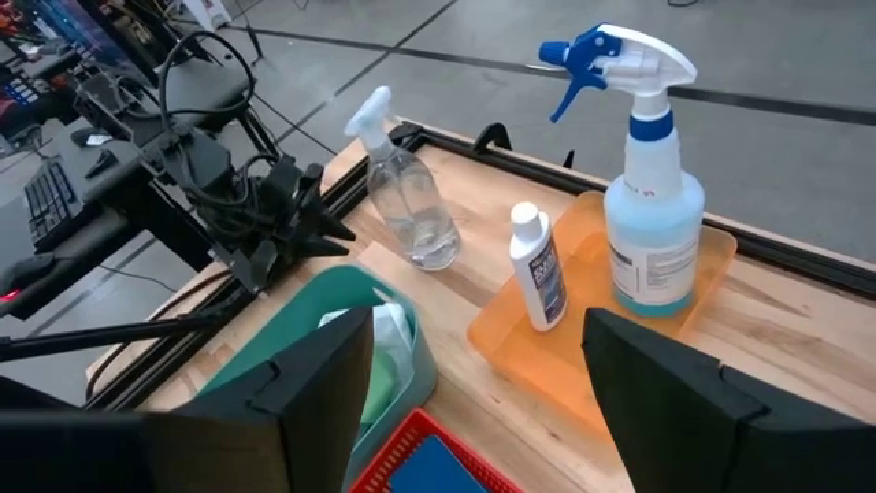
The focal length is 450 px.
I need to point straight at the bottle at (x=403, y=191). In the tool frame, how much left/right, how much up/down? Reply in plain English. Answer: It's 5.2 cm to the left and 6.5 cm down.
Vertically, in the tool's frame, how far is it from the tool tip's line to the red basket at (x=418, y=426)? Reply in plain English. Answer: Should be 28.4 cm down.
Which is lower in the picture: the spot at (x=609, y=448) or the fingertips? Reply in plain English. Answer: The spot at (x=609, y=448) is lower in the picture.
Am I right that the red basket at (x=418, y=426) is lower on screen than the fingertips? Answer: Yes.
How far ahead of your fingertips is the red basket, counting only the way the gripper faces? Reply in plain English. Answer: Roughly 27.7 cm ahead of the tips.
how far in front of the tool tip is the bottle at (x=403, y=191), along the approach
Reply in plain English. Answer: It's 41.6 cm.
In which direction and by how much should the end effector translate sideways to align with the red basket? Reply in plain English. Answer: Probably 3.2 cm to the left.
